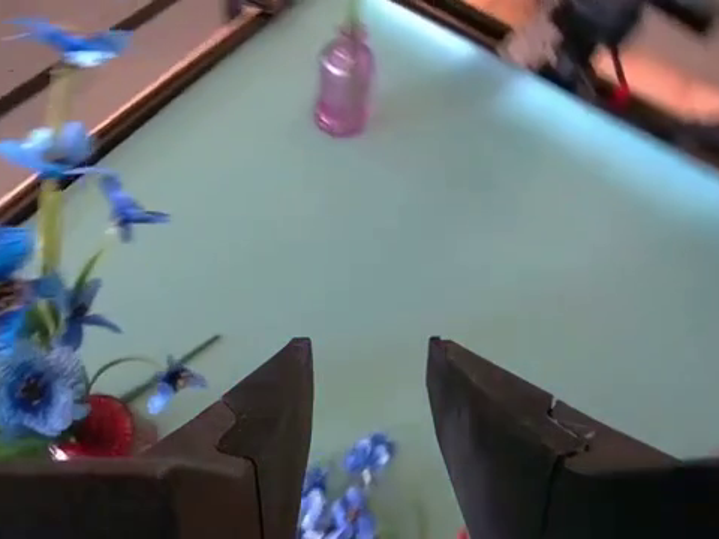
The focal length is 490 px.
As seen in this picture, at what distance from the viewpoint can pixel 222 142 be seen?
0.57m

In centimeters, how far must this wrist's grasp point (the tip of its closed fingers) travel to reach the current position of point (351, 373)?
36.7

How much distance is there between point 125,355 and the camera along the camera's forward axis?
442 mm

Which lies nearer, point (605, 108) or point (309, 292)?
point (309, 292)

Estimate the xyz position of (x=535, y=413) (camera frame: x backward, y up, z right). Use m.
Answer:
(-0.071, -0.021, 0.025)

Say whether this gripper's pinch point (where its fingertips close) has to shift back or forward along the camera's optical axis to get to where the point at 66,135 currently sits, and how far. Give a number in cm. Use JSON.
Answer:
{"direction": "forward", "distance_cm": 5.4}

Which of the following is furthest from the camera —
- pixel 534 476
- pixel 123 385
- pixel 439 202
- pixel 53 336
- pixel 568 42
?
pixel 568 42

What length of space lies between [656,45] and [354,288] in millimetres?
650

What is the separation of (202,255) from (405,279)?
0.21 metres

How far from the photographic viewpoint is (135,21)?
183.0 centimetres

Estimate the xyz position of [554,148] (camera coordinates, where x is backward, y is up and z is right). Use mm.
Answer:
(-628, 152, 245)

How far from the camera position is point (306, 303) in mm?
493

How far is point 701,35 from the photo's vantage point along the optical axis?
0.77m

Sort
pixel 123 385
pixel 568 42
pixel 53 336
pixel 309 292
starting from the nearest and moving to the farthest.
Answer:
pixel 53 336 → pixel 123 385 → pixel 309 292 → pixel 568 42

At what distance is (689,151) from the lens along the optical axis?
2.075 feet

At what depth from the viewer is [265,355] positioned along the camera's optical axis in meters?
0.46

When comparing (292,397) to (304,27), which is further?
(304,27)

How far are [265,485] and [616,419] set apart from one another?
0.51 meters

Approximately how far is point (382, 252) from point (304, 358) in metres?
0.44

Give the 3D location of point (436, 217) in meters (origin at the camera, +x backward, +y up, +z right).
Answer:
(-0.561, 0.059, 0.087)

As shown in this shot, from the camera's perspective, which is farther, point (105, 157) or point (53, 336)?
point (105, 157)

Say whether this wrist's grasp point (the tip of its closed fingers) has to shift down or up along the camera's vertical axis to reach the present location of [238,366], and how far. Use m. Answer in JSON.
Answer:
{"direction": "down", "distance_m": 0.072}

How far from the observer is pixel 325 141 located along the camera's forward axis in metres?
0.59

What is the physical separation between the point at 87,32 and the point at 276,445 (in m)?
2.21

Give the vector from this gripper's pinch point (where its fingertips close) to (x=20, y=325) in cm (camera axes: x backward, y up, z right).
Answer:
(-0.9, 0.6, -9.1)

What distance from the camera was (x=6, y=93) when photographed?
1604 mm

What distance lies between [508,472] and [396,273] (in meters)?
0.45
